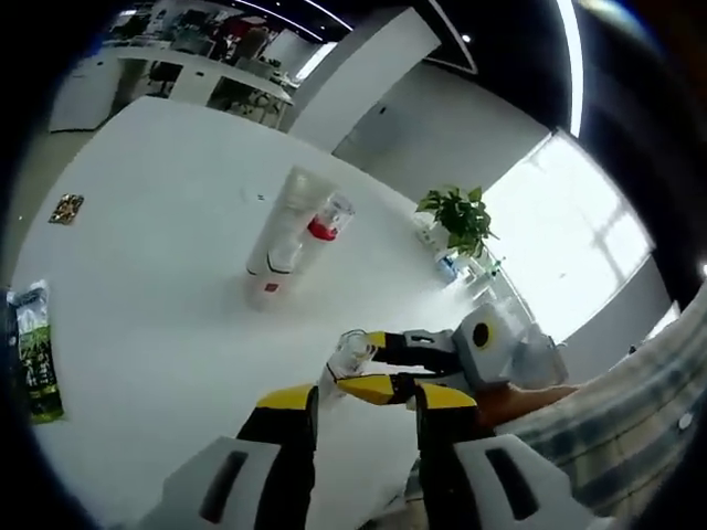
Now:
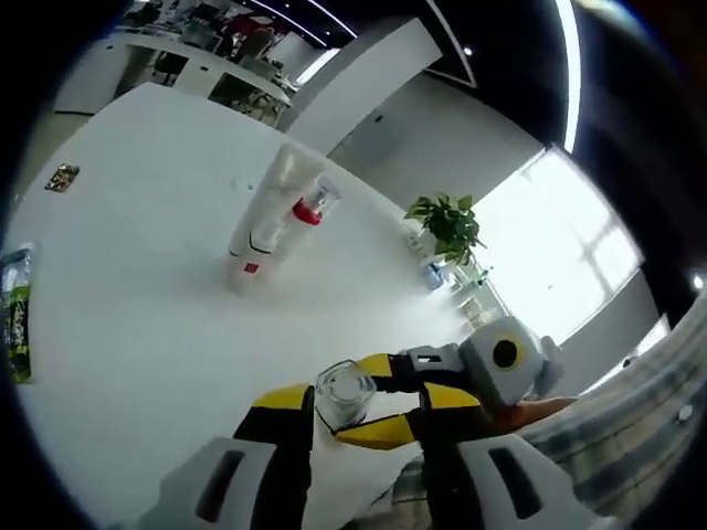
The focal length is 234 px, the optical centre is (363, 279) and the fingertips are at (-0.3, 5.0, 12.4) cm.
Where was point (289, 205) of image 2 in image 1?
[305, 224]
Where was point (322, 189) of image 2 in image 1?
[335, 207]
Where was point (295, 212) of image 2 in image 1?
[310, 230]
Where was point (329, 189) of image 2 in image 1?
[342, 206]
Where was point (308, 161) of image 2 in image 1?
[320, 181]
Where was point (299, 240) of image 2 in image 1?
[317, 255]
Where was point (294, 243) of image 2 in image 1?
[311, 259]
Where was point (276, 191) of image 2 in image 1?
[291, 213]
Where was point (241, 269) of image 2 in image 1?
[261, 290]
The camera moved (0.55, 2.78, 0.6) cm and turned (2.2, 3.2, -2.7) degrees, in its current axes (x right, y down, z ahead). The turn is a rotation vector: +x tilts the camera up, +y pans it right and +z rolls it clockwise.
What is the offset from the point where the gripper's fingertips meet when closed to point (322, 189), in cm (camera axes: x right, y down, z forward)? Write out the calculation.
Match in image 1: (335, 207)
Lens distortion: too large to triangulate
Depth by eye ≈ 25.2 cm
Right of the camera ≈ -4.8 cm
Down from the camera ≈ -10.3 cm
Offset = (right, down, depth) - fingertips = (-4.8, -10.3, 25.2) - (-0.3, 5.0, 12.4) = (-4.5, -15.3, 12.8) cm
Between the fingers? no
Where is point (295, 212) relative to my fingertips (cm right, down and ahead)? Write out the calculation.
Match in image 1: (310, 230)
Lens distortion: too large to triangulate
Depth by eye ≈ 25.7 cm
Right of the camera ≈ -8.0 cm
Down from the camera ≈ -7.8 cm
Offset = (right, down, depth) - fingertips = (-8.0, -7.8, 25.7) - (-0.3, 5.0, 12.4) = (-7.7, -12.8, 13.3) cm
Between the fingers? no
